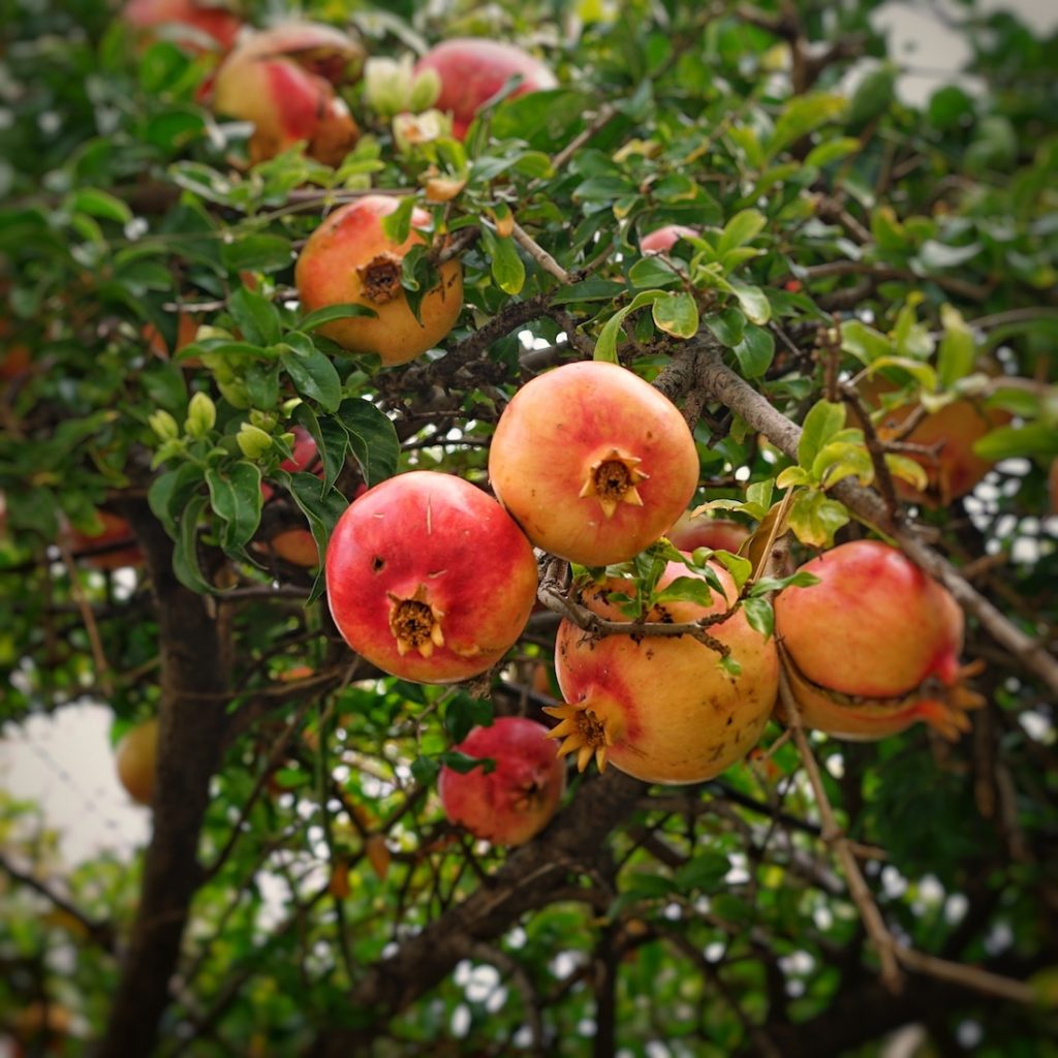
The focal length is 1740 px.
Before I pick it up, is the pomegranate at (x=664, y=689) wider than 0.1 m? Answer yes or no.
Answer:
no
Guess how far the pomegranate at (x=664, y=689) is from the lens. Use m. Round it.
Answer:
about 0.68 m
